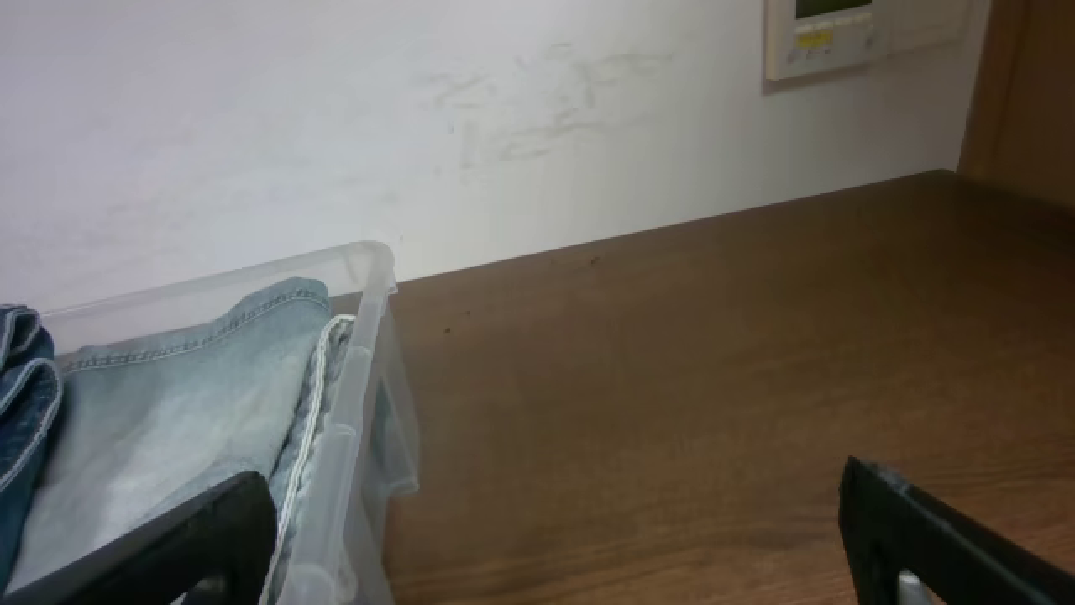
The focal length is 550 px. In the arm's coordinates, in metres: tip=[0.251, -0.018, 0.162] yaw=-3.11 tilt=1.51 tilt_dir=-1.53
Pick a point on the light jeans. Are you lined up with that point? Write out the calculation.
Light jeans: pixel (152, 419)
Going straight down, the gripper lands: below the image
Error right in the image ≈ -0.225 m
Error up in the image ≈ 0.159 m
Image right, in the arm's axes = (cos(yaw), sin(yaw)) = (cos(-3.11), sin(-3.11)) = (-1.000, -0.032)
Image up, in the arm's axes = (-sin(yaw), cos(yaw)) = (0.032, -1.000)
Move = error right * image right + error up * image up = -0.225 * (-1.000, -0.032) + 0.159 * (0.032, -1.000) = (0.230, -0.152) m
Target = tip + move = (0.251, -0.018) + (0.230, -0.152) = (0.481, -0.170) m
Length of the move = sqrt(0.230^2 + (-0.152)^2) = 0.276 m
Lined up (within 0.02 m)? 0.276 >= 0.02, so no
